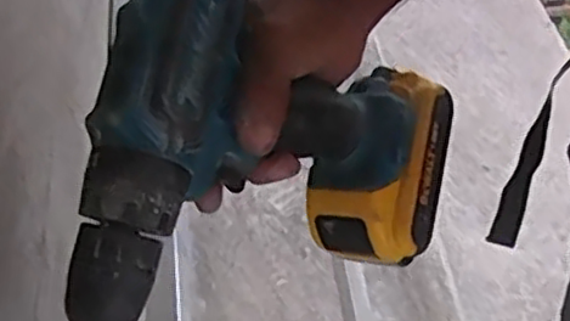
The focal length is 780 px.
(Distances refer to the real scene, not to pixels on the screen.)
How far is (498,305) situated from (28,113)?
3.514 feet

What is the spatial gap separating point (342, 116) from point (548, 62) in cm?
149.7

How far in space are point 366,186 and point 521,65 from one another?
1461mm

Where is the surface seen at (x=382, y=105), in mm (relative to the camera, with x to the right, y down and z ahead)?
(55, -32, 452)

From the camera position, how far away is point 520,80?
1793mm

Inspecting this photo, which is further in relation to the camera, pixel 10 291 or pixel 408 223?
pixel 408 223

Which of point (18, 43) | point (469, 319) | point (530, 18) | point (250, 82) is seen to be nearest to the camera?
point (250, 82)

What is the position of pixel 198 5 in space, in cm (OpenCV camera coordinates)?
(-3.9, -7.0, 35.3)

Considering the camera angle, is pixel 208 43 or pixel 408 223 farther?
pixel 408 223

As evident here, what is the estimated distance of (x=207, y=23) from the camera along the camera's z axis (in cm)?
35.5

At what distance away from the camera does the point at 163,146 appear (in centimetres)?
33.9

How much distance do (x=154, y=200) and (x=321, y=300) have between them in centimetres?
104.7

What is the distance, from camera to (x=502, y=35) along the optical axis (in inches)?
70.42

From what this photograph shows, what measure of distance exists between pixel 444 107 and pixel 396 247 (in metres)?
0.087

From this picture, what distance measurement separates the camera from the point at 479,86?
5.852 ft

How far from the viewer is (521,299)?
1.372 meters

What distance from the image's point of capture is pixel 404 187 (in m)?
0.450

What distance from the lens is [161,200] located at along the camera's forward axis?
0.339 meters

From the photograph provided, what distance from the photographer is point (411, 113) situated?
0.449 metres

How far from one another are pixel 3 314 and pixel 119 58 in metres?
0.144

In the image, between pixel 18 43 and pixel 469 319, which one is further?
pixel 469 319

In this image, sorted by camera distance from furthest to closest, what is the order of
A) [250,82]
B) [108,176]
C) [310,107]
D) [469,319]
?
[469,319], [310,107], [250,82], [108,176]

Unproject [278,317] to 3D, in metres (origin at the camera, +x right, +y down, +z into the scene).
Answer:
(-0.011, 0.264, 1.324)
